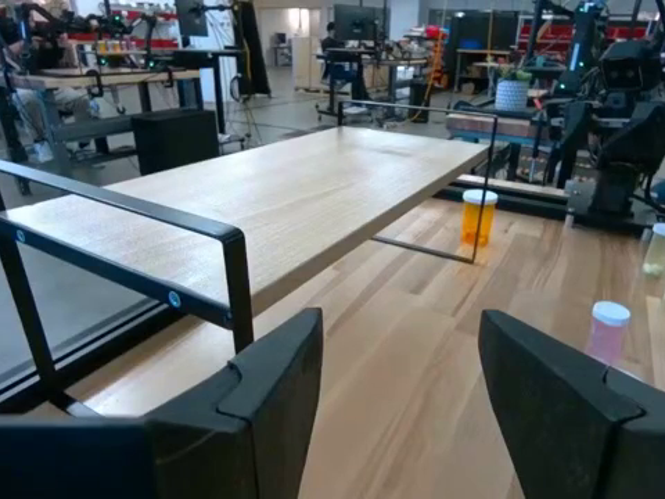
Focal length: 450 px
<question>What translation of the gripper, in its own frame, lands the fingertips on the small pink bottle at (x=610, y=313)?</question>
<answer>Right by 177 mm, down by 107 mm, forward by 214 mm</answer>
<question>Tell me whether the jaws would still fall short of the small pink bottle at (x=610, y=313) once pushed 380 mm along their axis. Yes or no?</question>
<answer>No</answer>
